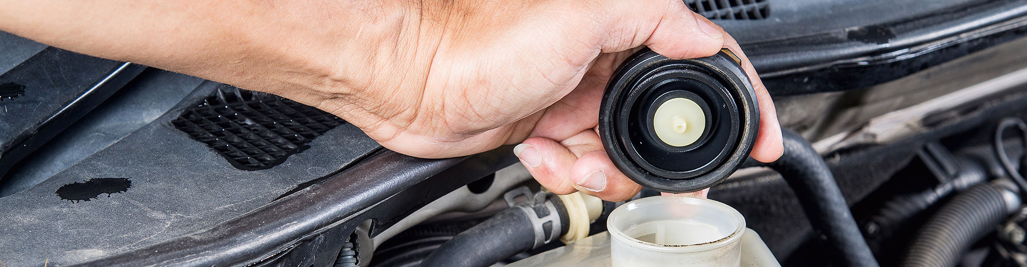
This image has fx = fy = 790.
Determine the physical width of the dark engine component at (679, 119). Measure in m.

0.062m

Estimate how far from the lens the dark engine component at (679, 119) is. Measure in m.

0.309m

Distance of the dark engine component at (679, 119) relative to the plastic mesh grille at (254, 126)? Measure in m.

0.177m

